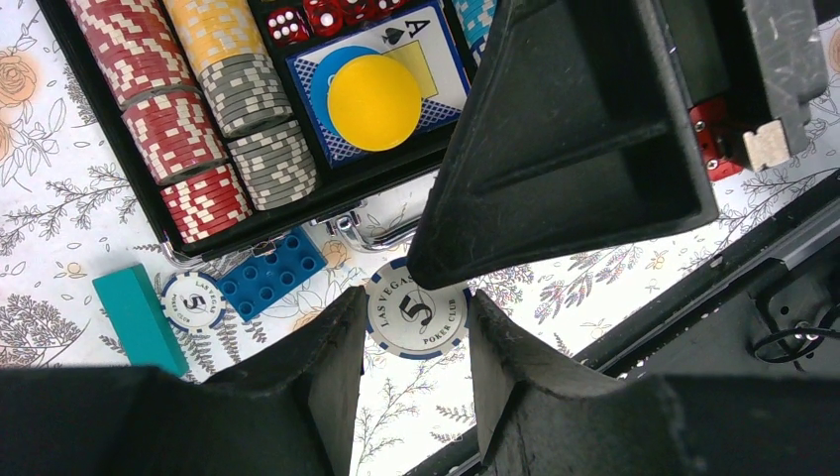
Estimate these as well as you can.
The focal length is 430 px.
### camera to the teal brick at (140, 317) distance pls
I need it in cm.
25.8 centimetres

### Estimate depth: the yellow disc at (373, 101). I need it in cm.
22.6 centimetres

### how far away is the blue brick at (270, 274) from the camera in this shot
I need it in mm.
262 millimetres

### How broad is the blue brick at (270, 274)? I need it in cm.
2.9 centimetres

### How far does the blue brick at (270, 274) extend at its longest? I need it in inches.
2.5 inches

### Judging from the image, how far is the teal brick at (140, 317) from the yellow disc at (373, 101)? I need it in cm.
19.3 centimetres

